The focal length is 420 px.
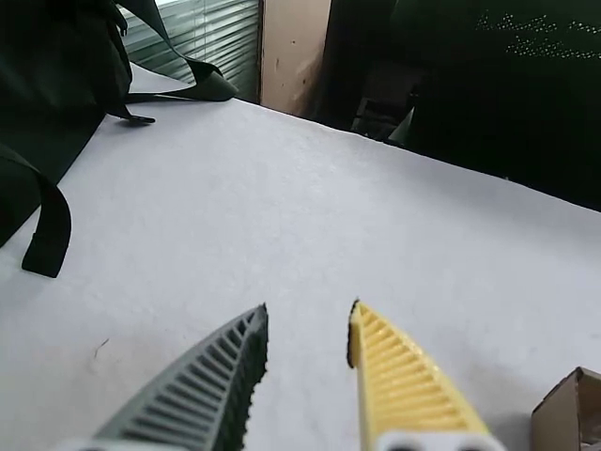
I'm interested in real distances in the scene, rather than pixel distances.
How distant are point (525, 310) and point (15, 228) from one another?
1.245 ft

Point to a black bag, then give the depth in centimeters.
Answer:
(56, 85), 38.1 centimeters

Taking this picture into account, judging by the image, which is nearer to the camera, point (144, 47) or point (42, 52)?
point (42, 52)

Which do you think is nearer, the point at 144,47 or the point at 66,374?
the point at 66,374

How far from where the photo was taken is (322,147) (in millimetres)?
457

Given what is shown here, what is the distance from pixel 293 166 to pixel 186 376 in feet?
1.126

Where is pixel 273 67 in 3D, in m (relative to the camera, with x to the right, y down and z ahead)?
(-0.067, -0.385, 1.029)

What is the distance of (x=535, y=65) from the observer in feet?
1.470

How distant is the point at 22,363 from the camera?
0.787 ft

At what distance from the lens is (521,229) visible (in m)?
0.389

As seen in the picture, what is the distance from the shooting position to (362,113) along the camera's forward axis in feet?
5.366

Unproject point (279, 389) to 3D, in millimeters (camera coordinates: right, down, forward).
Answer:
(-13, 95, 247)

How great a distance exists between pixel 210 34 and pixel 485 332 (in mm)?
724

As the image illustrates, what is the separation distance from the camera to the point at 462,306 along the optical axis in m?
0.311

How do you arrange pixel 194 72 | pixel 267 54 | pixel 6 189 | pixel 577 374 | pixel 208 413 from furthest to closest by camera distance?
pixel 267 54 → pixel 194 72 → pixel 6 189 → pixel 577 374 → pixel 208 413

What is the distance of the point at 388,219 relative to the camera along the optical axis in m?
0.377

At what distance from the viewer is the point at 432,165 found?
0.454 metres

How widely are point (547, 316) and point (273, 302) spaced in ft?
0.662
